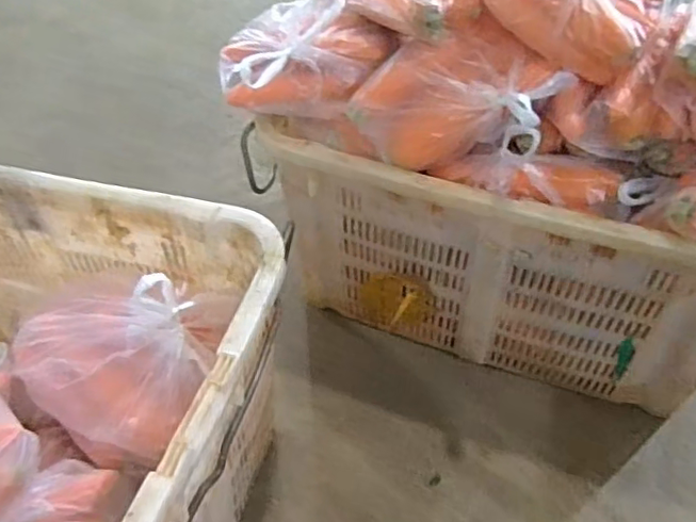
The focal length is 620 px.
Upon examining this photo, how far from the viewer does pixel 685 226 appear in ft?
1.977

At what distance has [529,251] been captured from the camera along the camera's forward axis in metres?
0.714

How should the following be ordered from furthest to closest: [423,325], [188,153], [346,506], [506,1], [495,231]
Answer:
[188,153] > [423,325] > [346,506] > [495,231] > [506,1]

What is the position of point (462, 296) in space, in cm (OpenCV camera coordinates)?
(14.9, 4.7, 80.8)

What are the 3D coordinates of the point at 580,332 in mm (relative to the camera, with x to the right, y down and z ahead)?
(295, 91, 786)

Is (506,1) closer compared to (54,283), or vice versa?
(506,1)

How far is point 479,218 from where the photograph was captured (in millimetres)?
693

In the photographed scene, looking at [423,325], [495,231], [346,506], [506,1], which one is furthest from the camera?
[423,325]

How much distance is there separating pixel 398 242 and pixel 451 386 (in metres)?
0.265

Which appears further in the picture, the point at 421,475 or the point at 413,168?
the point at 421,475

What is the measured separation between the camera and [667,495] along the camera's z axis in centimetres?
79.9

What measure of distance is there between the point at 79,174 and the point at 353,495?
1.025 metres

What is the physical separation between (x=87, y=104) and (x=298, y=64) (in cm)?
88.6

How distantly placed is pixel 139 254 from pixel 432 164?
357 millimetres

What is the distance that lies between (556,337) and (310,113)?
42.7cm

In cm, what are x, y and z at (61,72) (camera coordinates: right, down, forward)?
(-64.5, -42.4, 140.1)

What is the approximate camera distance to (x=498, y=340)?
0.864 metres

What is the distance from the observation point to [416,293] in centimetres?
85.5

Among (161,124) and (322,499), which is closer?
(322,499)

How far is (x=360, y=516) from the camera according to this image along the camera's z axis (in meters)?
0.787

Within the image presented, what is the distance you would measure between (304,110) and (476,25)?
219 mm

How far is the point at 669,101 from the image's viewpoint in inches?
24.71

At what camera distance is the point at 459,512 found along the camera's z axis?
79.0 centimetres
